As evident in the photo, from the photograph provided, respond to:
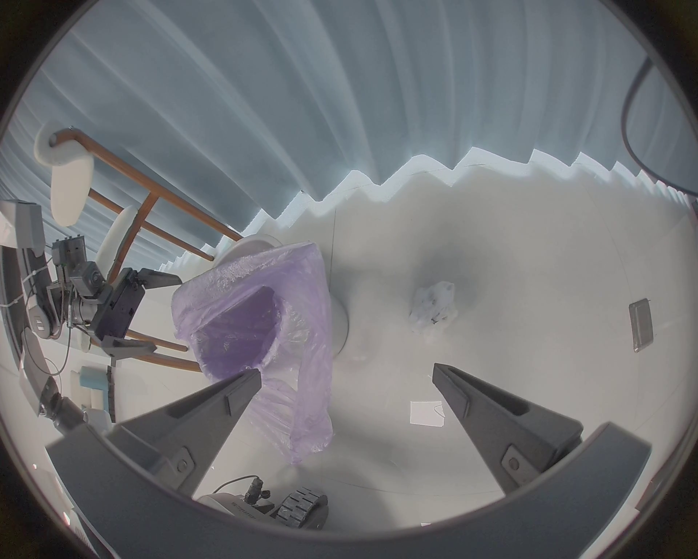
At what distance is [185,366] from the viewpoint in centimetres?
36.0

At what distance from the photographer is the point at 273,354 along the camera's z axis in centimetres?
18.6

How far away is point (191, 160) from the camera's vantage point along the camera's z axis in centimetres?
43.3

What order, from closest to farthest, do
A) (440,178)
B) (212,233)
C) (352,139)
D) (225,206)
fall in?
(352,139) < (440,178) < (225,206) < (212,233)

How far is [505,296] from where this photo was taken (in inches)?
12.60

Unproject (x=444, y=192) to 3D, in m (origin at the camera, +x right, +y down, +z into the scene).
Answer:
(0.264, -0.239, 0.458)

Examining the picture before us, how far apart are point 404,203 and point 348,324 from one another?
13.97 inches

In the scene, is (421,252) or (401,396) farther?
(421,252)

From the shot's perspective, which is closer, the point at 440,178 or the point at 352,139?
the point at 352,139

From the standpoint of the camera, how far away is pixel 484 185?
421mm

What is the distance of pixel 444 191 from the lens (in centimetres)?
46.0

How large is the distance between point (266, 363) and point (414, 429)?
1.021 feet

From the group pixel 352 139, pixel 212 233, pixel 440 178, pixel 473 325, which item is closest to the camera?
pixel 473 325

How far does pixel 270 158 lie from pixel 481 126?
0.610m

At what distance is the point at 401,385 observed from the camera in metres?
0.337

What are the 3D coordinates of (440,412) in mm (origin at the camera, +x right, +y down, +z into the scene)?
(173, 248, 291)

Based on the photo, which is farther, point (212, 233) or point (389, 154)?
point (212, 233)

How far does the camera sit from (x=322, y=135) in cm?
42.5

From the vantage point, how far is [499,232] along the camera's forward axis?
14.47 inches

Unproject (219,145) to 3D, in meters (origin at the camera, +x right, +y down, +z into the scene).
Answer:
(-0.340, -0.350, 0.371)

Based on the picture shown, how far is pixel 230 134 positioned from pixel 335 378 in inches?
26.18

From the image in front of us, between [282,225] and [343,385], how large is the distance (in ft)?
1.837

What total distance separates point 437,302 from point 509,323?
0.175 metres
